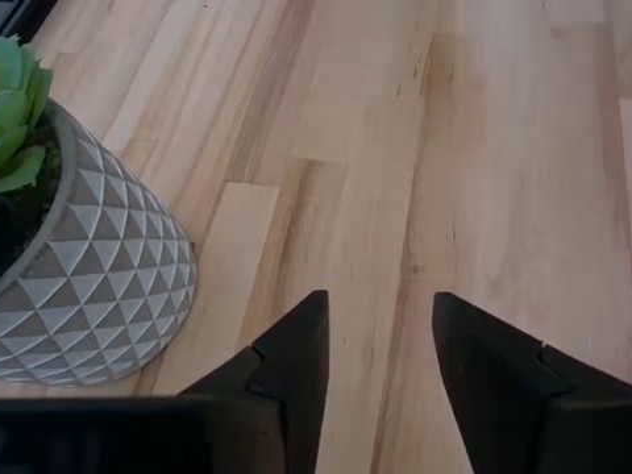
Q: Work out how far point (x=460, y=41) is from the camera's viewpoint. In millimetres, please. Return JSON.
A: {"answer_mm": 345}
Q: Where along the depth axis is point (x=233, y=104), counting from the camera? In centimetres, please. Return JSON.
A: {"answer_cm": 35.5}
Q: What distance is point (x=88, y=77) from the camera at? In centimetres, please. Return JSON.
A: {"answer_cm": 39.9}
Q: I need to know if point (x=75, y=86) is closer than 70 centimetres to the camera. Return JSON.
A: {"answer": true}
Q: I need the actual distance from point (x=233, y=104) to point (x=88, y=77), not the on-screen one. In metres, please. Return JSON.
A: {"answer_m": 0.150}
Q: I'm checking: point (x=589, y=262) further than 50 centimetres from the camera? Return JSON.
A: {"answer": false}
